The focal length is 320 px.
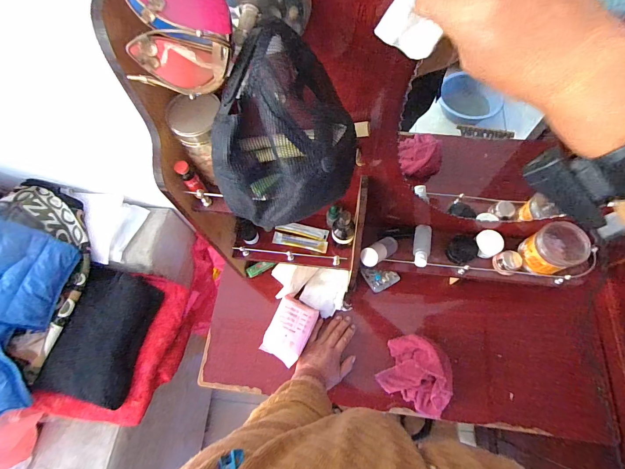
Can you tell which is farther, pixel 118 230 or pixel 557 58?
pixel 118 230

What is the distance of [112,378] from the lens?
2.324ft

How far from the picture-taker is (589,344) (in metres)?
0.77

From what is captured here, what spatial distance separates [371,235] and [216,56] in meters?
0.51

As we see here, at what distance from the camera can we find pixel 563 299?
0.83 metres

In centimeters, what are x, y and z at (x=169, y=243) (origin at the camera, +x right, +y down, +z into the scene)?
(-37.7, 2.4, 83.6)

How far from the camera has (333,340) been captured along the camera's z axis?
71.1 cm

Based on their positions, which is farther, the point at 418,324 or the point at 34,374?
the point at 418,324

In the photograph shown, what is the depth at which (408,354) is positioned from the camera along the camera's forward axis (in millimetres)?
694

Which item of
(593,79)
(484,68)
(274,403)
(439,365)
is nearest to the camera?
(593,79)

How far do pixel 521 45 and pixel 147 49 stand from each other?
0.842 ft

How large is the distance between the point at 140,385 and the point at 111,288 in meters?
0.24

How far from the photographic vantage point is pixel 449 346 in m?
1.07

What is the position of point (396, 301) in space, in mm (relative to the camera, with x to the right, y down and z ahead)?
(295, 237, 1124)

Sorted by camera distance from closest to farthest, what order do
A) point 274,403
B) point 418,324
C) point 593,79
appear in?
1. point 593,79
2. point 274,403
3. point 418,324

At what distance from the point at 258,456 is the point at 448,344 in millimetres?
990

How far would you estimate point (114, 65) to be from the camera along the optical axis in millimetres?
307

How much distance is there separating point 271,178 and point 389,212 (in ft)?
1.52

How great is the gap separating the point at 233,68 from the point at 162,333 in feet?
2.13

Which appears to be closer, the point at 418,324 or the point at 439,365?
the point at 439,365

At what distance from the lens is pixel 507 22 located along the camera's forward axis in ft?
0.69

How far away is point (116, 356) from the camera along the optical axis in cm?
72.0

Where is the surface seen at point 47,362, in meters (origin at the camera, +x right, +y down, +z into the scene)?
(-0.571, 0.276, 0.686)
